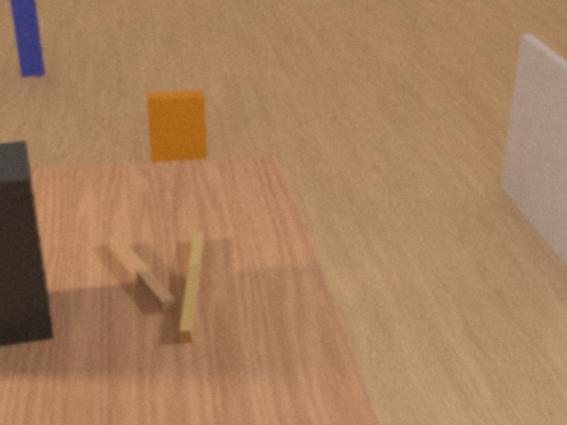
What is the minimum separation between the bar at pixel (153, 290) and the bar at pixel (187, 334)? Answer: 1 centimeter
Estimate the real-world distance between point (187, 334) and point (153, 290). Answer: 8 centimeters
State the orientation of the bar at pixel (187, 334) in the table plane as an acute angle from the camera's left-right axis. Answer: 89 degrees
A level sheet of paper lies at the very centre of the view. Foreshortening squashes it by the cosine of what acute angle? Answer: 63 degrees
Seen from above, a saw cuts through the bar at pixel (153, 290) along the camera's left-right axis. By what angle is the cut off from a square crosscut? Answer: 30 degrees
